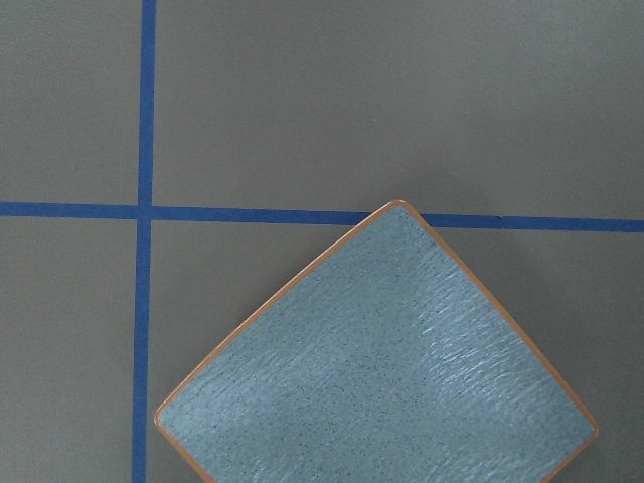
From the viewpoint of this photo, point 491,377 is 31.3cm away.
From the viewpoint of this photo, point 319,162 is 35.4cm away.
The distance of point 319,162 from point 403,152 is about 6.5cm.
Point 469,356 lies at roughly 31.4cm from the camera.
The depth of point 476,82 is 36.4cm.
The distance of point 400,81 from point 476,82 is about 6.0cm.
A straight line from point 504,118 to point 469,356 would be 18.7cm long.
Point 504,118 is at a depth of 36.6cm.
